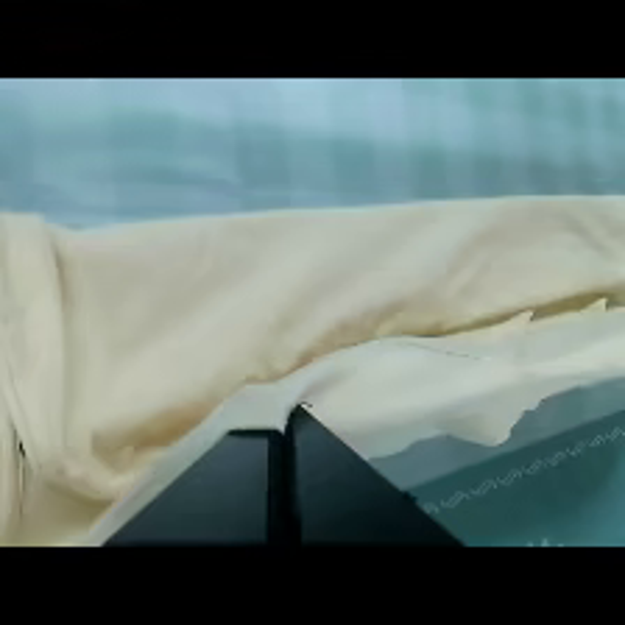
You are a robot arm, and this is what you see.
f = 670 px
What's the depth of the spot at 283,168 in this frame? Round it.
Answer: 0.42 m
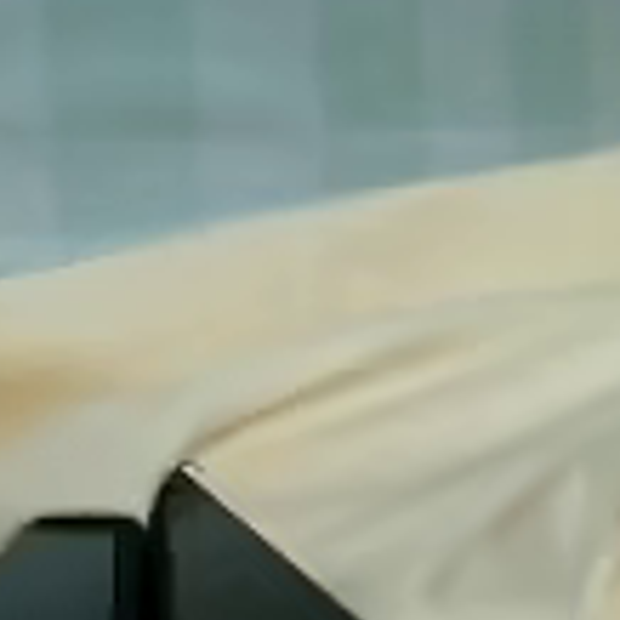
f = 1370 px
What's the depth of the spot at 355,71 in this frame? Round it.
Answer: 0.32 m
